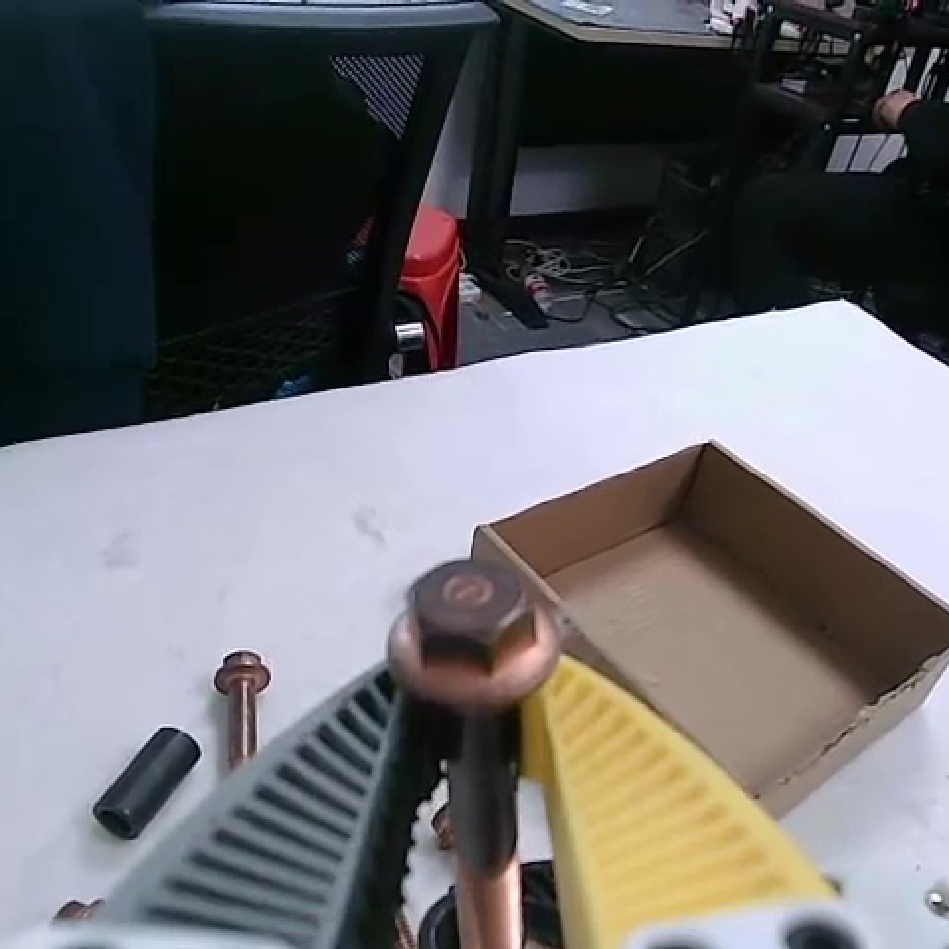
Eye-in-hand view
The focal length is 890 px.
Operator: Before I do anything, I need to know how wide the hex-headed bolt seen at <471, 611> is. Tell me briefly.
Robot: Approximately 1.5 centimetres.
Operator: How far off is the copper bolt seen at <242, 677> from whoever took this picture? Tell me briefly.
Robot: Roughly 34.0 centimetres from the viewpoint.
Operator: At what distance from the camera does the hex-headed bolt seen at <471, 611> appear? Tell me briefly.
Robot: 11.2 centimetres or so.
